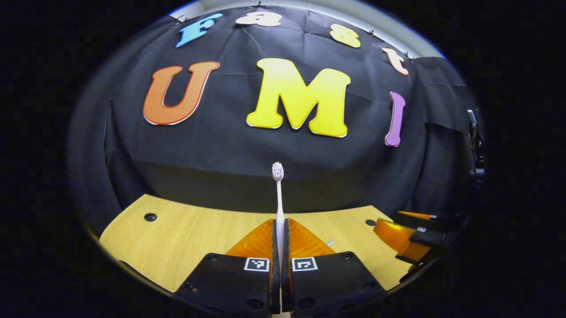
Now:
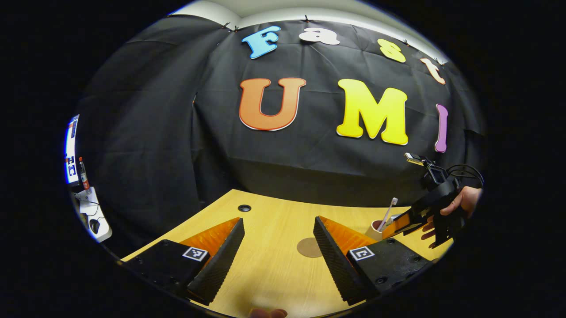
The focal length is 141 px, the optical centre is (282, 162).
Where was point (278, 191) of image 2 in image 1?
[185, 197]
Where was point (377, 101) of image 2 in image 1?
[307, 83]
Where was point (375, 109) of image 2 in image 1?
[302, 92]
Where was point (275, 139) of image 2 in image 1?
[175, 135]
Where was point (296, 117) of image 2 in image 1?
[198, 106]
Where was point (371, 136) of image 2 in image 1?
[294, 126]
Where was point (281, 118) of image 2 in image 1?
[182, 108]
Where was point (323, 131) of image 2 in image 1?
[231, 122]
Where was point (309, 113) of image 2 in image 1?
[214, 100]
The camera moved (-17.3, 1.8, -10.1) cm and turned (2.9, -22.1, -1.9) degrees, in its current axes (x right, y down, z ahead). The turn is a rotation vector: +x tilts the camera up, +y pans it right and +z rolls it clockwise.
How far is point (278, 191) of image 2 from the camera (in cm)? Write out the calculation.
Same point in image 1: (185, 197)
Lens distortion: too large to triangulate
Depth by eye ~ 65.9 cm
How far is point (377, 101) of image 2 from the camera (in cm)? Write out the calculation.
Same point in image 1: (307, 83)
Lens distortion: too large to triangulate
Depth by eye ~ 48.0 cm
